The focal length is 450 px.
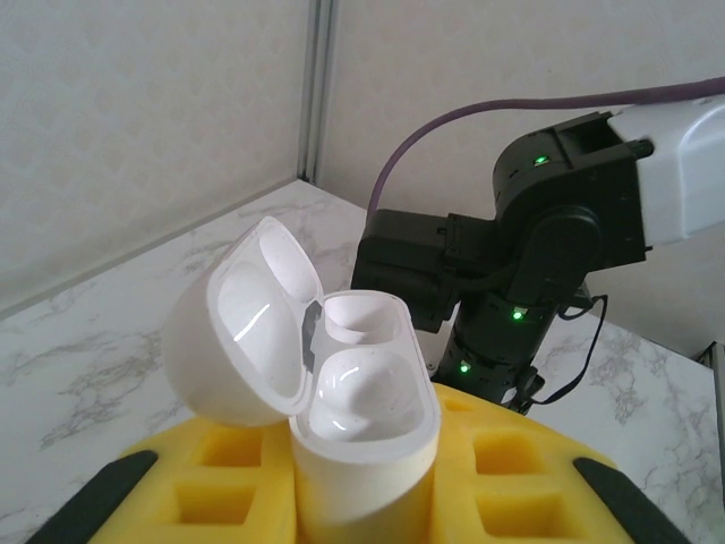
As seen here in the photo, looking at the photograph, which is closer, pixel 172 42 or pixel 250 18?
pixel 172 42

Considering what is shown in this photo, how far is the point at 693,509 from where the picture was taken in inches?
16.59

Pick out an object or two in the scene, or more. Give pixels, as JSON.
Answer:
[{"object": "white charging case", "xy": [365, 452]}, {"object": "rounded white earbud", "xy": [369, 391]}]

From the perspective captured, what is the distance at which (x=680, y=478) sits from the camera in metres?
0.446

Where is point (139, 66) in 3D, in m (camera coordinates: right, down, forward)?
(-0.252, -0.235, 0.505)

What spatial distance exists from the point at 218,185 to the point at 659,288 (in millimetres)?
691

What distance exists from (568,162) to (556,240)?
0.122 ft

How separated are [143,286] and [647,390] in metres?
0.632

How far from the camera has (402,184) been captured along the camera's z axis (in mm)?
799

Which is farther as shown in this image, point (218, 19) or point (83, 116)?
point (218, 19)

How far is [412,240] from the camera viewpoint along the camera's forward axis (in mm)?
260

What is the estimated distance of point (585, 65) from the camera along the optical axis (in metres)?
0.574

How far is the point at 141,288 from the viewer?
1.776ft

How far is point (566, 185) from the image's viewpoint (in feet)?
0.676

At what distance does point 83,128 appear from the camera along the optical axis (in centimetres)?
48.2

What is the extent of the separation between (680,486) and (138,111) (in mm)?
718

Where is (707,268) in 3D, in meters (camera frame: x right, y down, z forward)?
(0.479, -0.005, 0.605)

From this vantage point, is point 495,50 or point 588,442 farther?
point 495,50
